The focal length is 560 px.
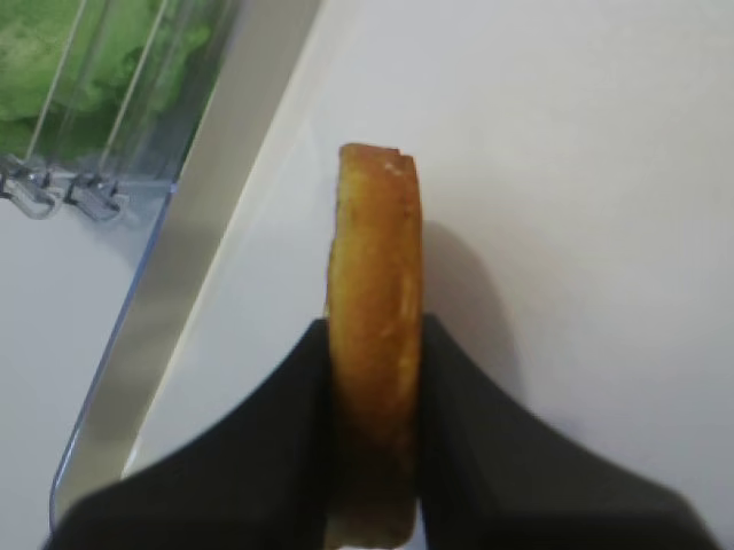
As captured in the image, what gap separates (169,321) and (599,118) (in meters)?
0.170

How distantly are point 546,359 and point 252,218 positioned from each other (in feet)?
0.375

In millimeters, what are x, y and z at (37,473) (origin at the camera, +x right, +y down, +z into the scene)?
(-161, 110, 276)

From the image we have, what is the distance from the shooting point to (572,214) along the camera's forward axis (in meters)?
0.157

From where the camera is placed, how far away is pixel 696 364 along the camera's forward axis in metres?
0.143

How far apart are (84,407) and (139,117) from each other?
114 mm

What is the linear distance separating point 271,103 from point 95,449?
15.6 centimetres

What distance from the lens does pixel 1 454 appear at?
290 millimetres

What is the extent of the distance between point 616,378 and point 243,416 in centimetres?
11.3

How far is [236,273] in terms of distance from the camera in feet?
0.701

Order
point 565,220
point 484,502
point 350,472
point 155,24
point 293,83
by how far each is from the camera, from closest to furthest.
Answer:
point 484,502, point 350,472, point 565,220, point 155,24, point 293,83

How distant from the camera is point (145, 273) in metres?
0.206

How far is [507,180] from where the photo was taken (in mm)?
166

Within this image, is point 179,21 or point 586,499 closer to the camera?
point 586,499

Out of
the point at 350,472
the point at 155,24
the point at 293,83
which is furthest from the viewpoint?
the point at 293,83

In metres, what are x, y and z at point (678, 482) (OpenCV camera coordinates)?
(0.080, 0.060, 0.145)

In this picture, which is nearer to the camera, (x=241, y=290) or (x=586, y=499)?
(x=586, y=499)

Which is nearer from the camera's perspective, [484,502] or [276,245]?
[484,502]

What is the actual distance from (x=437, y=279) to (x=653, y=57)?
84mm

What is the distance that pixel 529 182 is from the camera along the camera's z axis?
0.533 feet

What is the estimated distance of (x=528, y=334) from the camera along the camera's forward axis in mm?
163

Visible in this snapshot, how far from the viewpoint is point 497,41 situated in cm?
16.7

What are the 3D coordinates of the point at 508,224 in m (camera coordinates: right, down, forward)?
(0.041, -0.007, 0.165)
